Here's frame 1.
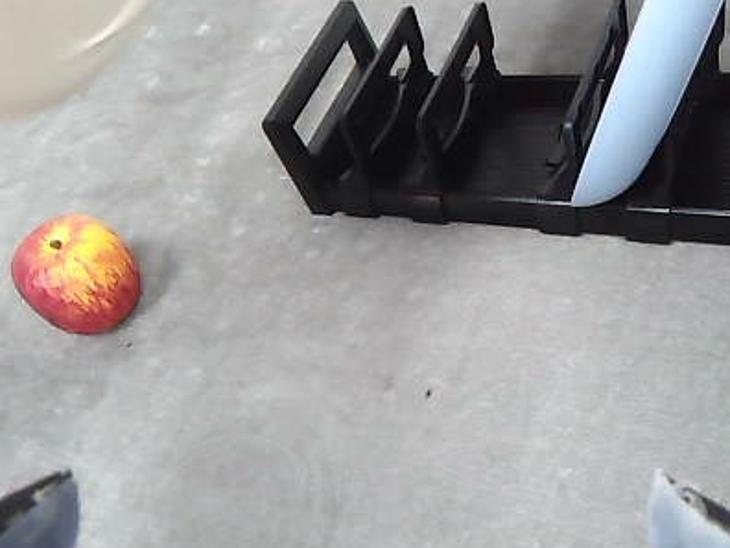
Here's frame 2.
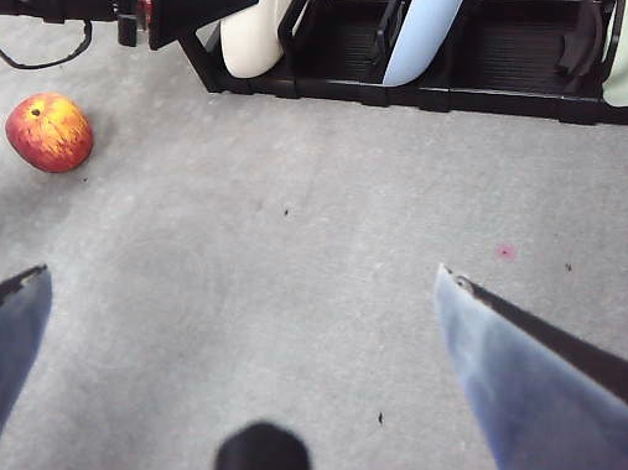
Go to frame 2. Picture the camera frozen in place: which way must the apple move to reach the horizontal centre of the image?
Right.
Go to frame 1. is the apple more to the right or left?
Left.
